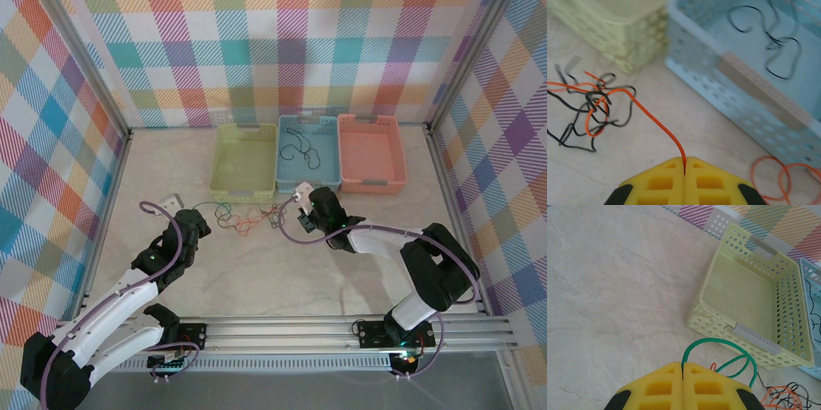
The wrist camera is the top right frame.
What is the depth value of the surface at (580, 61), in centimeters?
The camera is separated from the surface at (580, 61) by 18.9cm.
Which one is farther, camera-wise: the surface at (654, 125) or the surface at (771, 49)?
When the surface at (654, 125) and the surface at (771, 49) are compared by camera distance, the farther is the surface at (771, 49).
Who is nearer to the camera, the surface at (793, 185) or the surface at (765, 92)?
From the camera's viewpoint, the closer of the surface at (793, 185) and the surface at (765, 92) is the surface at (765, 92).
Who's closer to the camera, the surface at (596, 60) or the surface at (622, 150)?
Of the surface at (622, 150) and the surface at (596, 60), the one nearer the lens is the surface at (622, 150).
